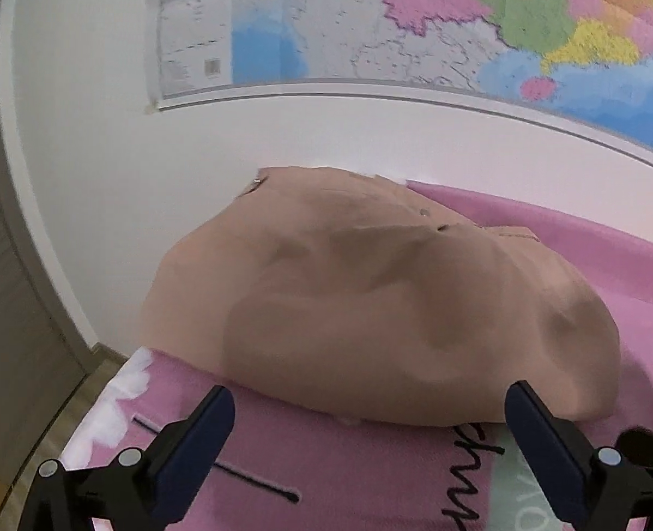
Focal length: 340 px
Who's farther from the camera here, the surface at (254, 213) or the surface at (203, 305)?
The surface at (254, 213)
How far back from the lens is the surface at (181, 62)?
~38.6 centimeters
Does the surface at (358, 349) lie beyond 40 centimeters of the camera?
No
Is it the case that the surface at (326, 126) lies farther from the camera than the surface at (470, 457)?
Yes
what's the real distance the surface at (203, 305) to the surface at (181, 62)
~38.0 centimeters
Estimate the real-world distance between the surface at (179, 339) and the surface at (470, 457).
~19.4 centimeters
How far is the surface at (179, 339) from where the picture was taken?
~21.1 centimeters
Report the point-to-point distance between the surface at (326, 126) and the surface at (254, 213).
~15.3 centimeters
